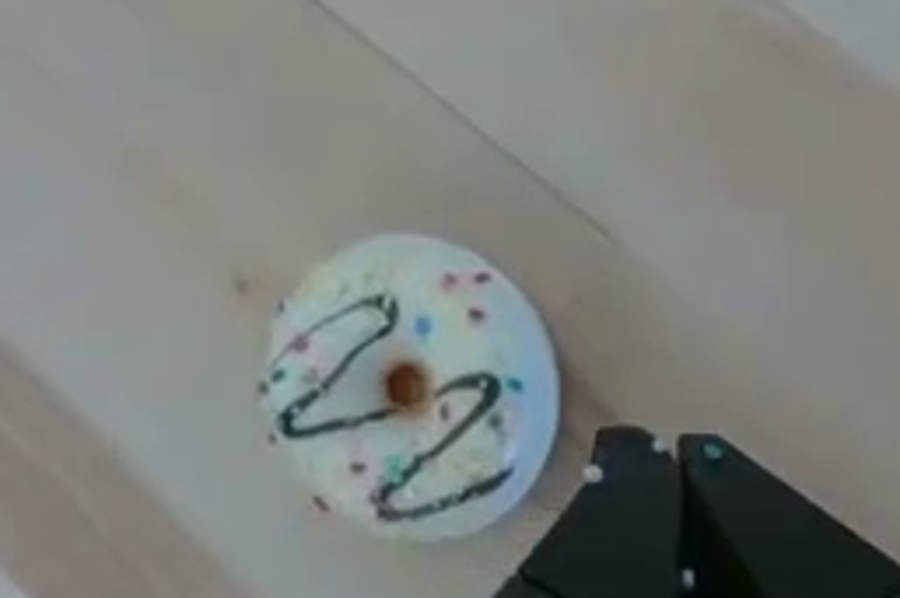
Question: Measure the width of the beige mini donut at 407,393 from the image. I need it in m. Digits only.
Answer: 0.05

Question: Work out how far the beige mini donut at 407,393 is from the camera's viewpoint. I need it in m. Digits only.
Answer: 0.18

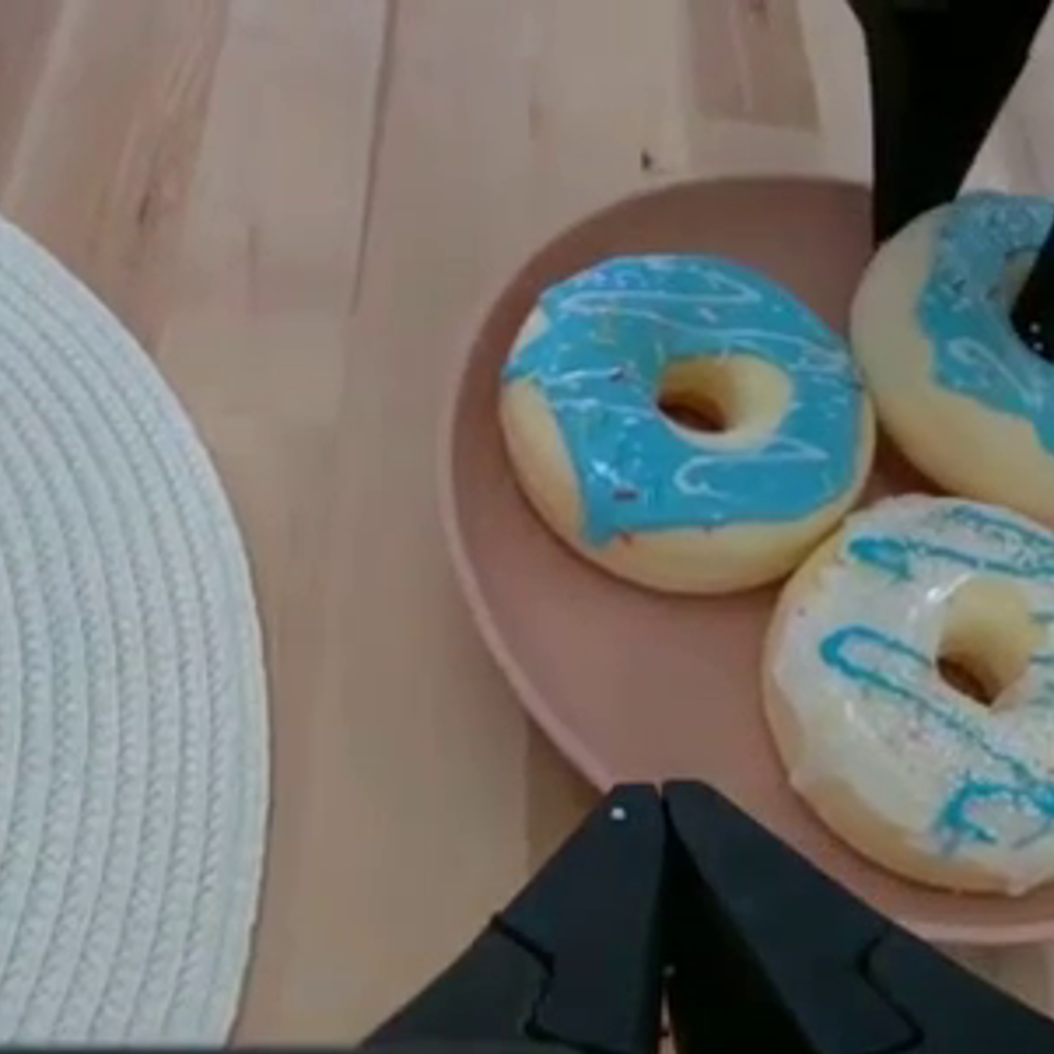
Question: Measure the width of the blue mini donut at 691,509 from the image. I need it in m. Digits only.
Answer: 0.08

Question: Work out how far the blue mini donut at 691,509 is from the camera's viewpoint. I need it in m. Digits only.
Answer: 0.23

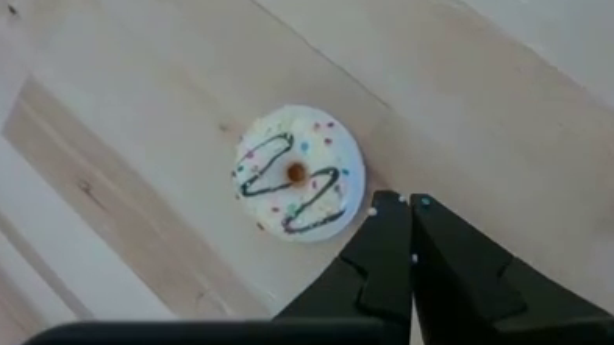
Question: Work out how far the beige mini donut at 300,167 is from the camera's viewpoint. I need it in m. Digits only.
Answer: 0.18

